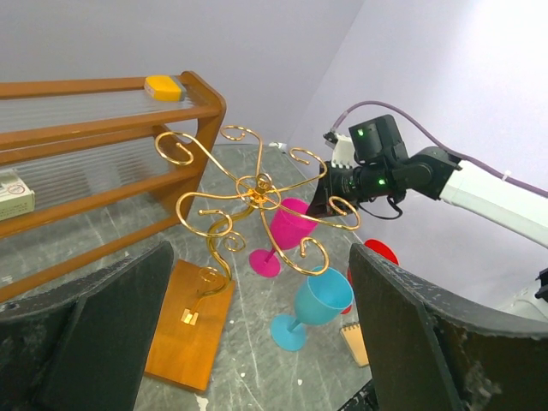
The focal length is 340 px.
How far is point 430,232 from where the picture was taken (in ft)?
2.834

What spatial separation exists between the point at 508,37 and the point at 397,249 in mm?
552

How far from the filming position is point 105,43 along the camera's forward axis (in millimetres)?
637

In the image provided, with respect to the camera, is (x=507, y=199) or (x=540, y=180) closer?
(x=507, y=199)

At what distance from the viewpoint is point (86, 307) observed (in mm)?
87

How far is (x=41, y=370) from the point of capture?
0.073m

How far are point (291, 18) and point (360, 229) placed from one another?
0.609 metres

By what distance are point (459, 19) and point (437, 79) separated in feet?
0.421

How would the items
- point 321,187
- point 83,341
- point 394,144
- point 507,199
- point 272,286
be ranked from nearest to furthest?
point 83,341 → point 507,199 → point 394,144 → point 321,187 → point 272,286

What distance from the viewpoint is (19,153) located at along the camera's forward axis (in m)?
0.482

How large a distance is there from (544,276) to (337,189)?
1.074 ft

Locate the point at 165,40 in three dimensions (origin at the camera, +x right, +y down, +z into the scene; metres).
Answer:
(-0.225, -0.350, 0.695)

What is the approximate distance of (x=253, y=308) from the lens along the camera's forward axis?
0.655 metres

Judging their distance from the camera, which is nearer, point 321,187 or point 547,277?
point 547,277

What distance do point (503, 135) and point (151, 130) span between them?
739mm

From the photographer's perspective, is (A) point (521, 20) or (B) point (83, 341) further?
(A) point (521, 20)

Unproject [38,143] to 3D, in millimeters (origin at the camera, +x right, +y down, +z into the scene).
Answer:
(-250, -69, 354)

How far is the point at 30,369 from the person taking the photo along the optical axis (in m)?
0.070

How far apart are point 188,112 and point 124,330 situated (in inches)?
17.25

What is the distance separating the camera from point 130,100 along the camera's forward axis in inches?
18.49

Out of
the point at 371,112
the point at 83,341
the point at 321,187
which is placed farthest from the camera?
the point at 371,112

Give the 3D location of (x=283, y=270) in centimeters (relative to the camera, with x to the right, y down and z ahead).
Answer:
(2.4, 14.1, 75.9)

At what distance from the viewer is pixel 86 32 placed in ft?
1.982
